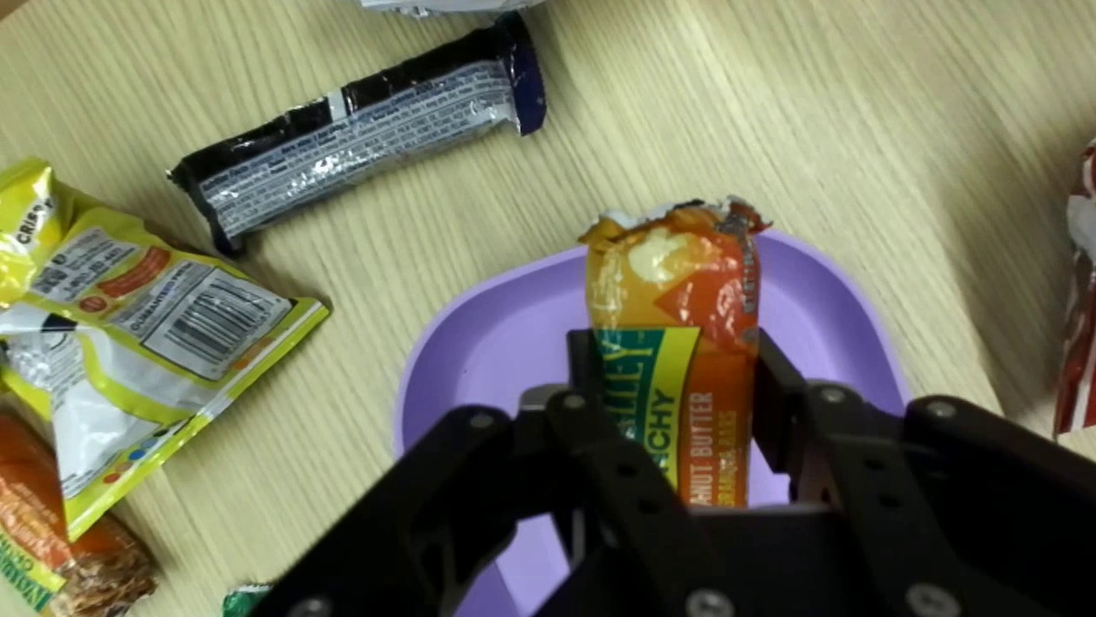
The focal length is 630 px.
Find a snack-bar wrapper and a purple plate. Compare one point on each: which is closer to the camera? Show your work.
Snack-bar wrapper: pixel (671, 268), depth: about 14.6 cm
Purple plate: pixel (489, 352), depth: about 26.2 cm
Comparison: 14.6 < 26.2
Answer: snack-bar wrapper
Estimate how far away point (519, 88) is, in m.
0.238
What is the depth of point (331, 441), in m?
0.273
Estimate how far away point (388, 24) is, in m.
0.259
